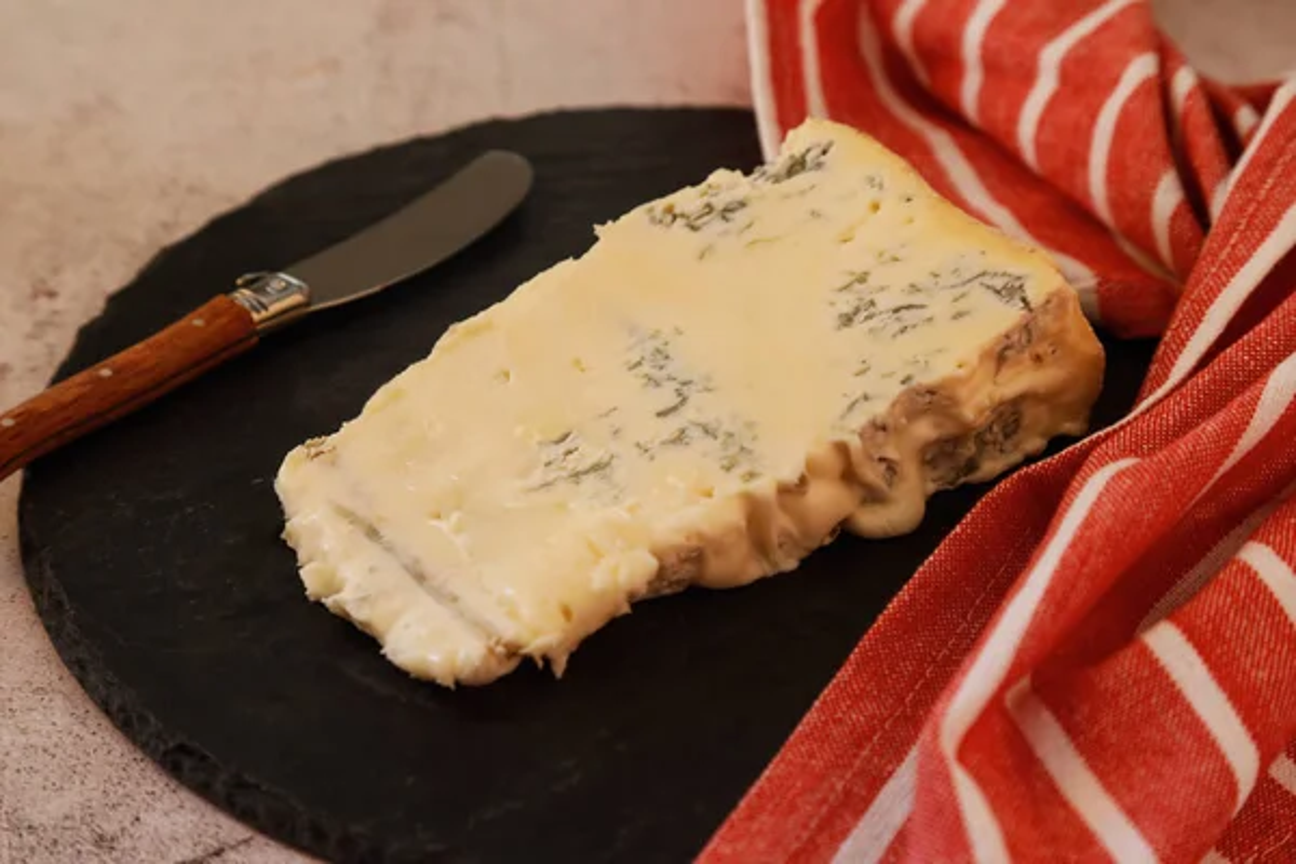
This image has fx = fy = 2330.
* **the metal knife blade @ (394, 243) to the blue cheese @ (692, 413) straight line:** 4 inches
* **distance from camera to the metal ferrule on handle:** 19 inches
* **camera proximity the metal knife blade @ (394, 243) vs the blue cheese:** the blue cheese
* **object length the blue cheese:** 6 inches
